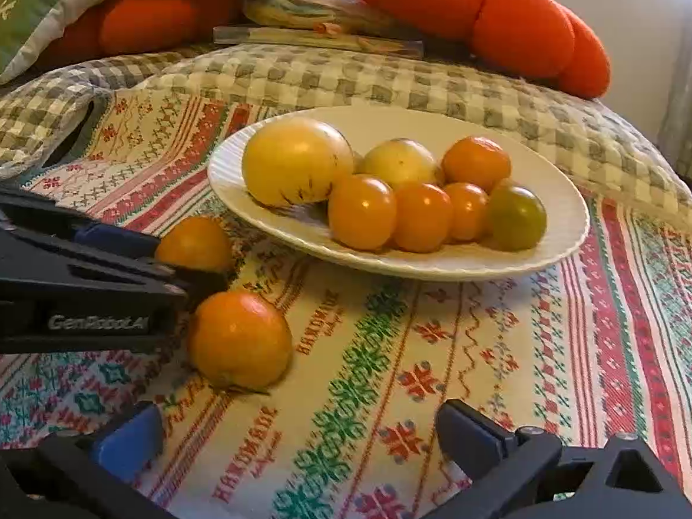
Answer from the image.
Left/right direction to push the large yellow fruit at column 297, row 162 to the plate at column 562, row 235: right.
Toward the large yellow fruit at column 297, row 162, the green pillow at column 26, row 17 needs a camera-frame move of 307 millimeters to the right, 261 millimeters down and 152 millimeters back.
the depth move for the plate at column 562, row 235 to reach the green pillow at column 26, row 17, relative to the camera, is farther
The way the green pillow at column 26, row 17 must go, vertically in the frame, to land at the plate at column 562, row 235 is down.
